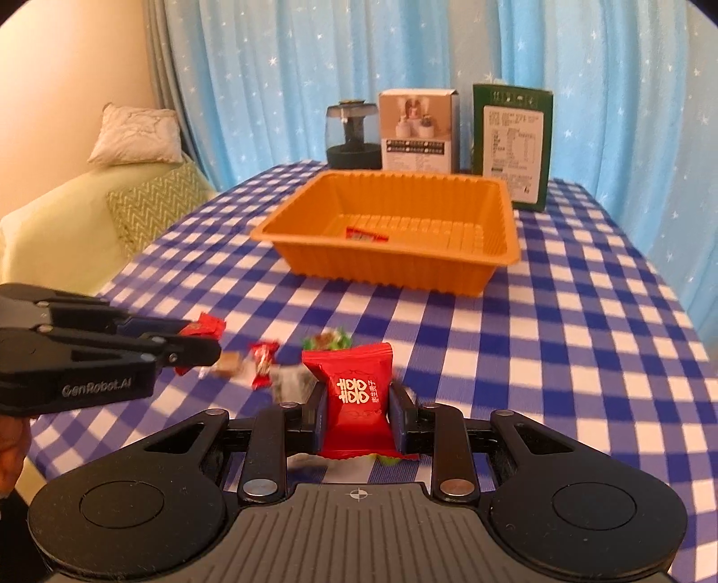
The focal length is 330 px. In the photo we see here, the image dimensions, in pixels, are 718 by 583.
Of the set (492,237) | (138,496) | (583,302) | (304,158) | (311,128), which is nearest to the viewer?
(138,496)

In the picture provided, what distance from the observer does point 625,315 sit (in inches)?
11.01

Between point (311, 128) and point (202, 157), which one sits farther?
point (202, 157)

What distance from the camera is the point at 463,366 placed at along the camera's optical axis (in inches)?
10.32

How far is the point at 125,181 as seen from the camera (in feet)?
3.485

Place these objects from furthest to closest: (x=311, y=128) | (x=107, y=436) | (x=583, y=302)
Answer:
1. (x=311, y=128)
2. (x=583, y=302)
3. (x=107, y=436)

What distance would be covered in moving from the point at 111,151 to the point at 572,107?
1.595 metres

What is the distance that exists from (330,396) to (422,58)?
3.136ft

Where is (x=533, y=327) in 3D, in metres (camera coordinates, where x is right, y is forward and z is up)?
(0.165, 0.287, -0.016)

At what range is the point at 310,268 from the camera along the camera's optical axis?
374mm

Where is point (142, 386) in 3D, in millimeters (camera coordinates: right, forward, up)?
(-91, 118, -32)

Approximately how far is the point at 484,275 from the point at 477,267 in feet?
0.046

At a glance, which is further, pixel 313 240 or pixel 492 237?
pixel 492 237

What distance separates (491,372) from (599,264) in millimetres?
254

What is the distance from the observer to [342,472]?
201mm

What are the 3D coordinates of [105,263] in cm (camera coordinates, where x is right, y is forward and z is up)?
(-103.3, 108.2, 19.4)

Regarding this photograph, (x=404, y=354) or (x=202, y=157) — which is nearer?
(x=404, y=354)

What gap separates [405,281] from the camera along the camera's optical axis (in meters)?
0.343

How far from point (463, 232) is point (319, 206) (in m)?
0.204

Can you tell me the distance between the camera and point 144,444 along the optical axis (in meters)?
0.064

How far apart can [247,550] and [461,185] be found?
0.465 metres

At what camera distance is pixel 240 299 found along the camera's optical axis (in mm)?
364

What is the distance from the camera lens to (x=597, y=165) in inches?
23.20
